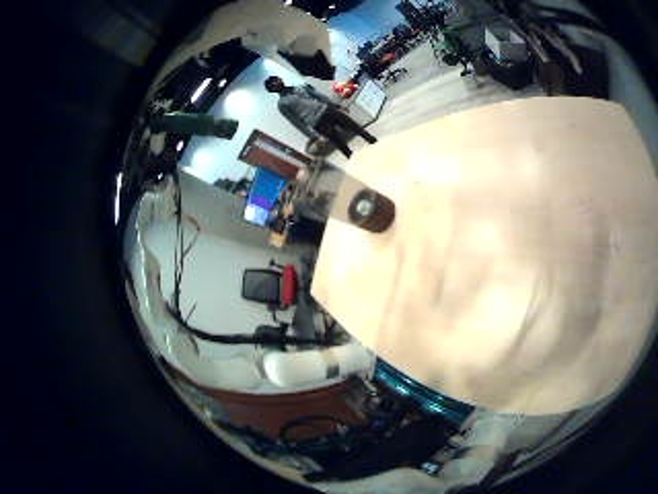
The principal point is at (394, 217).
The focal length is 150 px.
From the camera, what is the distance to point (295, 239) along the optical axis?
2048 millimetres

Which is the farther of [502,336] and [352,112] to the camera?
[352,112]

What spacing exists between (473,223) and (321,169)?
33.5cm

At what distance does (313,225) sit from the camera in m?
2.184

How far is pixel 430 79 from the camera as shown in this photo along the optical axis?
1.936 m

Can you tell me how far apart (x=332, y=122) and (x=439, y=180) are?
1.860 metres

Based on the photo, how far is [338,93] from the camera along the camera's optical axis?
7.719 ft

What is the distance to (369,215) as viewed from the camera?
1.273 feet

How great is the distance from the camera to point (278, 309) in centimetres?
156.3

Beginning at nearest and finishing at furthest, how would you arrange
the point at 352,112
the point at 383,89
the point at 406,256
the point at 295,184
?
the point at 406,256, the point at 295,184, the point at 352,112, the point at 383,89

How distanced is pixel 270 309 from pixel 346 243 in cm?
199.5

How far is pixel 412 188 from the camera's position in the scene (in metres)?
0.445

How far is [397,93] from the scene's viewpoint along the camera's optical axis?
2413mm

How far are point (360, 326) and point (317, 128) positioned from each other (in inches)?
81.15

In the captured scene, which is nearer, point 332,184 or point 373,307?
point 332,184

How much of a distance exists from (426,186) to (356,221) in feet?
0.685

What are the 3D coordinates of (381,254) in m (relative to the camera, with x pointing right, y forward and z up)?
(-0.040, 0.439, -0.106)

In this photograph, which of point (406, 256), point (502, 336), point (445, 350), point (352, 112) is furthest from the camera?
point (352, 112)

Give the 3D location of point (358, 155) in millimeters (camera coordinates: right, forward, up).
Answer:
(-187, 750, 320)

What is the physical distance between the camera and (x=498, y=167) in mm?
297

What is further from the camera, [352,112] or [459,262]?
[352,112]

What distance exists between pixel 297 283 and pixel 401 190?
180.0 centimetres

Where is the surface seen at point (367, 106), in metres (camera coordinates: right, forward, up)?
(-0.487, 2.288, 1.937)
